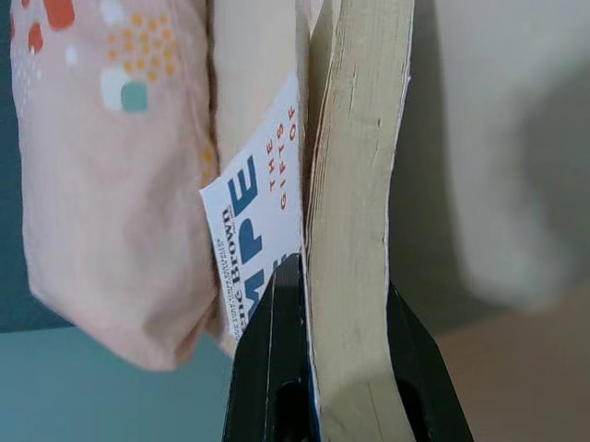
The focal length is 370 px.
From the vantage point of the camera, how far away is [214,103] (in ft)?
1.12

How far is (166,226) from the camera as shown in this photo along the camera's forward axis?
1.037 ft

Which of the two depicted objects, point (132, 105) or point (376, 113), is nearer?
point (376, 113)

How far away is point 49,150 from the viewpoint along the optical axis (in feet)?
1.02

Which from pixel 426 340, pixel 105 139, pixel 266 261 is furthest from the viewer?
pixel 105 139

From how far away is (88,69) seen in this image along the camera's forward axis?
0.987 ft

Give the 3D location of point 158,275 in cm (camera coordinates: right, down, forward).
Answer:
(-11.6, 5.1, 31.3)

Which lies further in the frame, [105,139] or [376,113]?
[105,139]

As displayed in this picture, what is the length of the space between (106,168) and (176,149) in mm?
57

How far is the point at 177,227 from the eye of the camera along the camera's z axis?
12.59 inches

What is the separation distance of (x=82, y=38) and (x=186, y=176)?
0.449 ft

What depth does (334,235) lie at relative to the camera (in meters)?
0.07

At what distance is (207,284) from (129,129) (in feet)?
0.49

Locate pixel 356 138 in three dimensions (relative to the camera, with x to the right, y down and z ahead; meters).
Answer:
(0.013, -0.016, 0.078)

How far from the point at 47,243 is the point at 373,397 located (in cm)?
34.9

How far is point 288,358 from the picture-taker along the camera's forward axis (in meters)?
0.07

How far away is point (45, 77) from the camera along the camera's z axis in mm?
306

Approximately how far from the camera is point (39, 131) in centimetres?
31.3

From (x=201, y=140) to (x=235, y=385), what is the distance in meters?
0.29

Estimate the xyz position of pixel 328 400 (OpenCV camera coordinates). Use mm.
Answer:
(6, 32, 64)

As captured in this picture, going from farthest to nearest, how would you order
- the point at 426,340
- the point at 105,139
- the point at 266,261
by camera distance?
the point at 105,139 → the point at 266,261 → the point at 426,340

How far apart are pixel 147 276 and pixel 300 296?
0.862ft
